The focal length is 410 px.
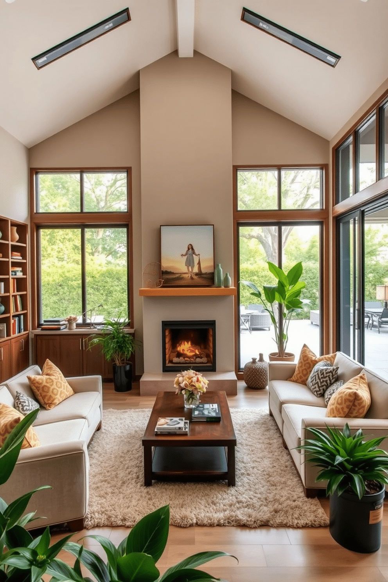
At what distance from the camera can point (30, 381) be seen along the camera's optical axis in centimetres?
371

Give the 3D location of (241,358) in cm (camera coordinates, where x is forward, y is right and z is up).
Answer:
(639, 75, -106)

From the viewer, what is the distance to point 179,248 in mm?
5902

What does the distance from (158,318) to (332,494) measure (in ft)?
12.5

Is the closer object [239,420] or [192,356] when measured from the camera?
[239,420]

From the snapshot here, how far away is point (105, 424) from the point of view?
442 cm

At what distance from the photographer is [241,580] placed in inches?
84.7

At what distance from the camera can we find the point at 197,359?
602 centimetres

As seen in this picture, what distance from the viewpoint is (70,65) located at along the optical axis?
4871 mm

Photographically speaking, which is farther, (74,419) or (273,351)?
(273,351)

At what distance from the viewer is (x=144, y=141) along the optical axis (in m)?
5.91

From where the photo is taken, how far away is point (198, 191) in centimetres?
593

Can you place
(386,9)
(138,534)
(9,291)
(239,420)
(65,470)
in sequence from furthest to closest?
(9,291) → (239,420) → (386,9) → (65,470) → (138,534)

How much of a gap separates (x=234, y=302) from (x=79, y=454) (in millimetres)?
3962

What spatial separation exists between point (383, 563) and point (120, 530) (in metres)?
1.56

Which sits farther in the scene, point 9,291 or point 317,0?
point 9,291

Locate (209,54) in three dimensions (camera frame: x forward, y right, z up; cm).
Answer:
(577, 22, 335)

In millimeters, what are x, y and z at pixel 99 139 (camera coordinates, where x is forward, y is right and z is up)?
(6289, -1465, 2341)

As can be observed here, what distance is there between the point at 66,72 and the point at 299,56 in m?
2.77

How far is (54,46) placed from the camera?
175 inches

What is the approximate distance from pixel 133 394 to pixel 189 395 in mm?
2184

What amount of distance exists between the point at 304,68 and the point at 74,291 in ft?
14.6

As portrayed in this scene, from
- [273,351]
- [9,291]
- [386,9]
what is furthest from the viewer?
[273,351]
